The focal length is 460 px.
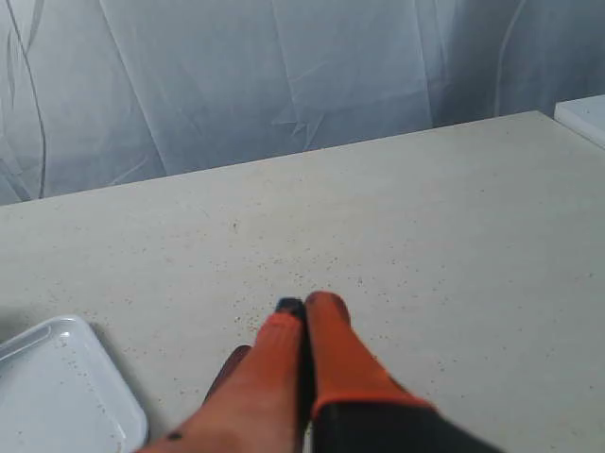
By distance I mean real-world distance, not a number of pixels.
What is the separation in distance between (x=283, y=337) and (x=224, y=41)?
0.68 meters

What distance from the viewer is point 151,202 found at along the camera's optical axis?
63.0 cm

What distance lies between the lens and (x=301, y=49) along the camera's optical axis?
71.3cm

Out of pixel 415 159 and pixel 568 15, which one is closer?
pixel 415 159

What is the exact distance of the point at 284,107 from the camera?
762 mm

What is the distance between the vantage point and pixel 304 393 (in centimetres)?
10.4

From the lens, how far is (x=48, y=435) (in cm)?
33.3

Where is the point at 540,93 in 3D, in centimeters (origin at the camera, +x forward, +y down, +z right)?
(75.6, -18.2, 38.4)

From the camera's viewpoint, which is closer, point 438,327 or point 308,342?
point 308,342

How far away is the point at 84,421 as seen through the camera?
338 mm

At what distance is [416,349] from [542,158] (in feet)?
1.10

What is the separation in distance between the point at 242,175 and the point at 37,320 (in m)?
0.31

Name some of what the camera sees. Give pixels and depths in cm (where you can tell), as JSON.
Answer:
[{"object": "spoon", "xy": [226, 370]}, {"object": "tray", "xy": [66, 395], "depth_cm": 36.2}]

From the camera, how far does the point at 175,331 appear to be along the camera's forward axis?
40.5cm

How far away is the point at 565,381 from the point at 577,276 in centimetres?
11.0

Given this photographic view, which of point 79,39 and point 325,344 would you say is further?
point 79,39

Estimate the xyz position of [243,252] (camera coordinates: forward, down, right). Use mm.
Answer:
(492, 48, -61)

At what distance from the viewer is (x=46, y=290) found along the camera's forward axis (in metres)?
0.49
